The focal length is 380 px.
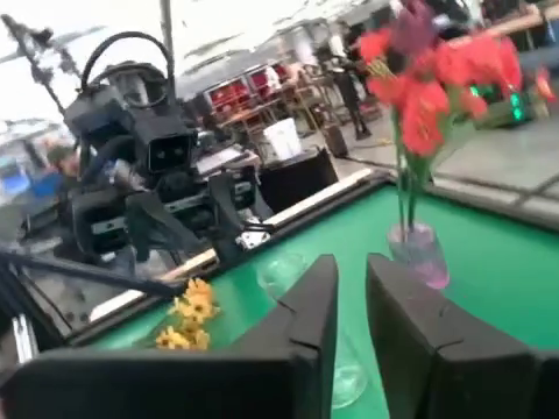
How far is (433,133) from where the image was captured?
27.8 cm

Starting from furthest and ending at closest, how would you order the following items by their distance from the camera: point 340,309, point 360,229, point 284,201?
1. point 284,201
2. point 360,229
3. point 340,309

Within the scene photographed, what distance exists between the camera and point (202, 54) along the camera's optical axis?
14.682ft

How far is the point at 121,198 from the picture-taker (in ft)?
1.211

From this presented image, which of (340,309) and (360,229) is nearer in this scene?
(340,309)

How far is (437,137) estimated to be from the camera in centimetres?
27.9

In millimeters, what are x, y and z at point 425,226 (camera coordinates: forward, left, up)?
(427, -171, -20)

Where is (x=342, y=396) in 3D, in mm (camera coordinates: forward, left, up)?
(348, -60, -175)

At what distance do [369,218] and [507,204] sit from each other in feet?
0.792

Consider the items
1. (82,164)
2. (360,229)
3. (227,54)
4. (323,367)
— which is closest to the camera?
(323,367)

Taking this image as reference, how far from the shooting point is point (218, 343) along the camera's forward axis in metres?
0.536

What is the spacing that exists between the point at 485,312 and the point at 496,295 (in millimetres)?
29

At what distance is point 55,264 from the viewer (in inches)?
27.31

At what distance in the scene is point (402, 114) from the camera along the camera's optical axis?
0.306m

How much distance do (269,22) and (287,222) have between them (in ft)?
14.383

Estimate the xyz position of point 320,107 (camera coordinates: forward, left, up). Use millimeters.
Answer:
(4844, -543, 1322)

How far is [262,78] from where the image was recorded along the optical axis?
15.350ft

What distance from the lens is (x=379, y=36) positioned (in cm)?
29.2

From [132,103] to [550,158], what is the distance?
2661mm

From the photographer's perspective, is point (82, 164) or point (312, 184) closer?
point (82, 164)

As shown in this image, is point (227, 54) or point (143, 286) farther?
point (227, 54)

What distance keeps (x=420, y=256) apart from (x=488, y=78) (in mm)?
224

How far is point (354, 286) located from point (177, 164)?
28.3cm
